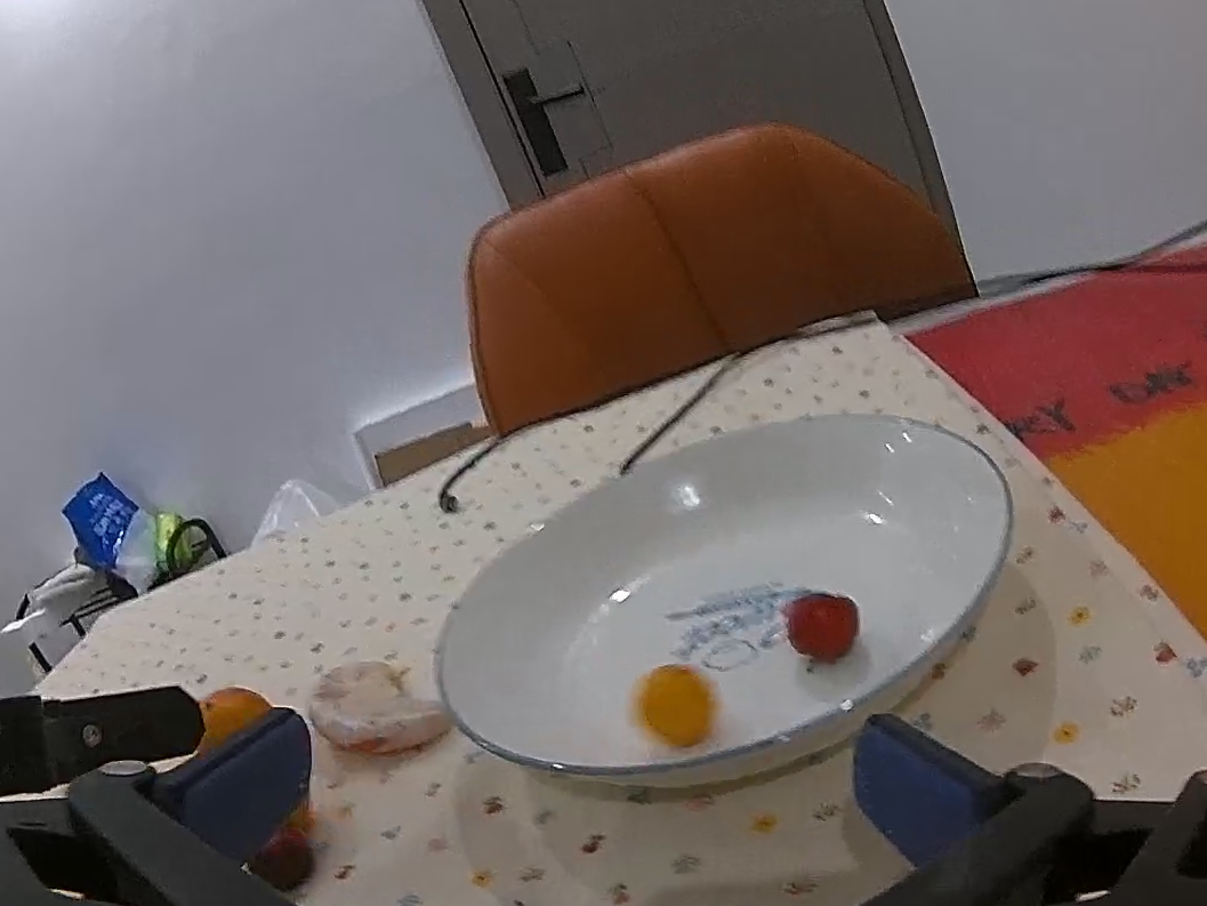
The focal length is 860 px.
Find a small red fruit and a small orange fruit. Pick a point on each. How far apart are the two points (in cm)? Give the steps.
Small red fruit: at (823, 623), depth: about 25.8 cm
Small orange fruit: at (677, 705), depth: about 25.3 cm
Difference in the image plane: about 5.2 cm
Depth difference = 25.8 - 25.3 = 0.5 cm
Total distance = sqrt(difference in the image plane^2 + depth difference^2) = sqrt(5.2^2 + 0.5^2) = 5.2 cm
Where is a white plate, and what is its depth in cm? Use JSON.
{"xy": [683, 560], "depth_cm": 35.8}
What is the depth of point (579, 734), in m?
0.279
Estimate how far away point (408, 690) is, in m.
0.361
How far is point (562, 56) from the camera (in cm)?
153.8
